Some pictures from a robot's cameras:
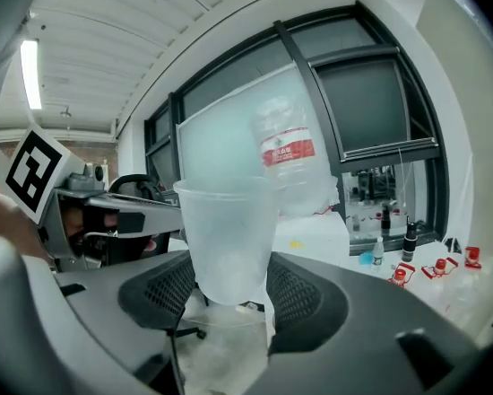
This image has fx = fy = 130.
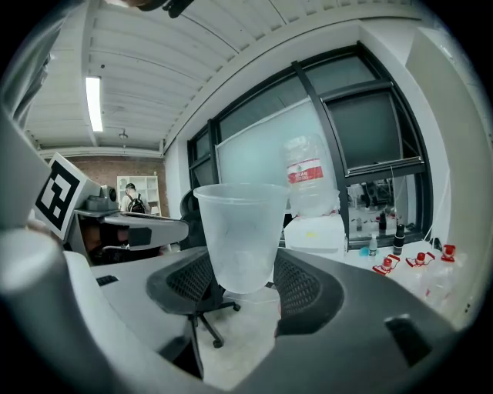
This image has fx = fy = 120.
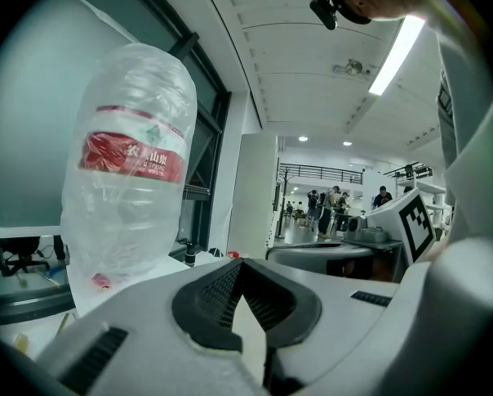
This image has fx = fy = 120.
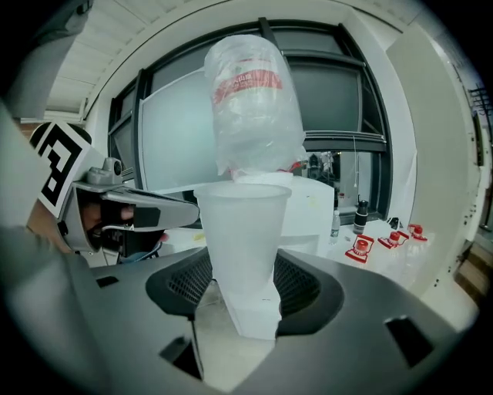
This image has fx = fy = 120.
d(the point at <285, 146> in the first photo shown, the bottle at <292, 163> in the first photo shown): 6.3 centimetres
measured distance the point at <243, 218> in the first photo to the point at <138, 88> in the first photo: 276.2 centimetres
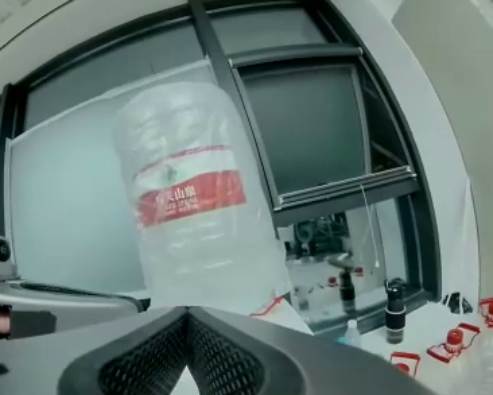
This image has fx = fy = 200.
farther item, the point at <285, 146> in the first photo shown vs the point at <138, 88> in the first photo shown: the point at <138, 88> in the first photo shown
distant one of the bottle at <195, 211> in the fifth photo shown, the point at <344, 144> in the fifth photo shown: the point at <344, 144> in the fifth photo shown
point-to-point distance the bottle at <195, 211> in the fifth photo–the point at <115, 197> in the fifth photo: 88.7 centimetres
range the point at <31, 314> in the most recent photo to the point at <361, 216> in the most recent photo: 148.1 centimetres
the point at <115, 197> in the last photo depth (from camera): 92.1 centimetres
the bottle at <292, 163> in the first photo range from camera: 41.7 centimetres
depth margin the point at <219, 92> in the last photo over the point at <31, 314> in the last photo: 30.9 centimetres
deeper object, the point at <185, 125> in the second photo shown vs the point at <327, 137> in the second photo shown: the point at <185, 125> in the second photo shown
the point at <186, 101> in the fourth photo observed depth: 89.0 centimetres
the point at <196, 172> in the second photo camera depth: 248.6 centimetres
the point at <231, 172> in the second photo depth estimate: 183.3 centimetres
